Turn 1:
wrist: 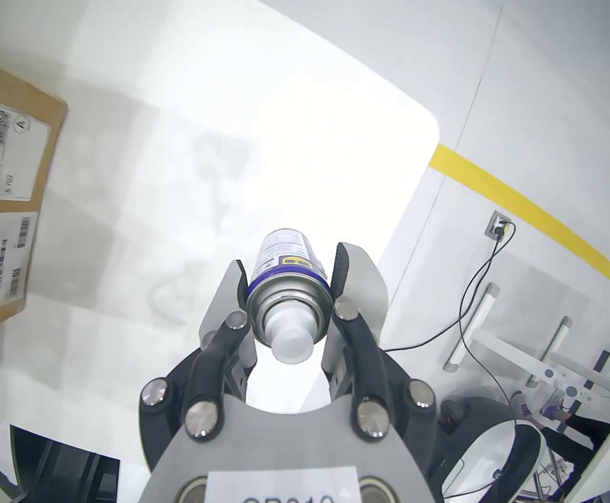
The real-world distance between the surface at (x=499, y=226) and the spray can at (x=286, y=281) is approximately 136.7 centimeters.
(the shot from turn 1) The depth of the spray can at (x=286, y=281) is 10.0 centimeters.
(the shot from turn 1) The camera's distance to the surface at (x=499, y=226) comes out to 104.8 centimeters.
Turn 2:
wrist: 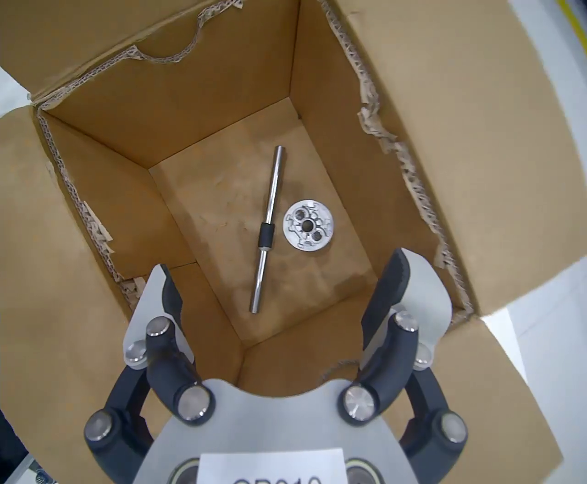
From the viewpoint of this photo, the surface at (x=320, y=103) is 22.5 centimeters away.
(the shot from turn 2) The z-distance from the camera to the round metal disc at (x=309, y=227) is 27.9 centimeters.
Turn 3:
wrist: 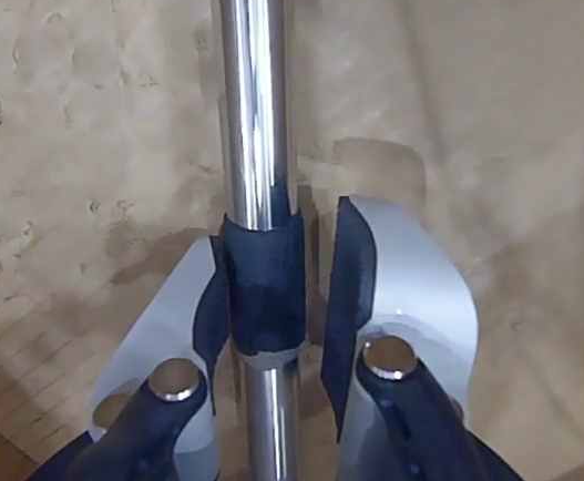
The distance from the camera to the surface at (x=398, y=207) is 11.0 centimeters.
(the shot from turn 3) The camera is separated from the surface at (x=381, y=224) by 10.6 centimeters.
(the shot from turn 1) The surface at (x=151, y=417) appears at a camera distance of 6.4 centimeters.
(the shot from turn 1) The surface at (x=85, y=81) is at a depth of 21.0 centimeters.
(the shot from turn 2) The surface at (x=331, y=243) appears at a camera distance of 31.2 centimeters.
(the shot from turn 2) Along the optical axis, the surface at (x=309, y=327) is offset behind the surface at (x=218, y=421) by 22.8 centimeters.
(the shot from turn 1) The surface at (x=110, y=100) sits 21.8 centimeters from the camera.
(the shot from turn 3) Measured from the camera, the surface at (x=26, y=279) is 14.2 centimeters away.
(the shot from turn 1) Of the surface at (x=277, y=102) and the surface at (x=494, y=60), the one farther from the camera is the surface at (x=494, y=60).
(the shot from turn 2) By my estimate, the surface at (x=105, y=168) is 20.4 centimeters from the camera.
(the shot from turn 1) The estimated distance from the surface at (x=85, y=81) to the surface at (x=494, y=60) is 145.0 centimeters.
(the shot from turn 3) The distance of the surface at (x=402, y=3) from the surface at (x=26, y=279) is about 11.7 centimeters.
